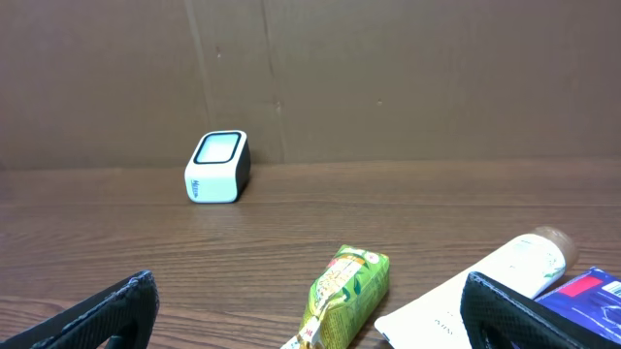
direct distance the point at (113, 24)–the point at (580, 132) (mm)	865
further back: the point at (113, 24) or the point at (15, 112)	point at (15, 112)
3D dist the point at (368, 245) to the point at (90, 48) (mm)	649
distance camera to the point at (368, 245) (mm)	394
